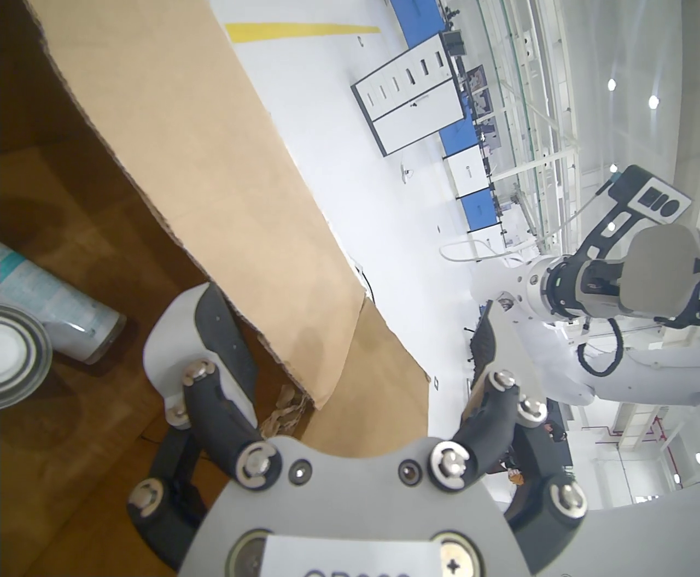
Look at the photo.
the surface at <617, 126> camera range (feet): 15
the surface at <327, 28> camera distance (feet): 7
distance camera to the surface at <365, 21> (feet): 10
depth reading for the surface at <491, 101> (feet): 18
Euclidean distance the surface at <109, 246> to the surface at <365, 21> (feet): 14
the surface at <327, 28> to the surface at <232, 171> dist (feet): 10
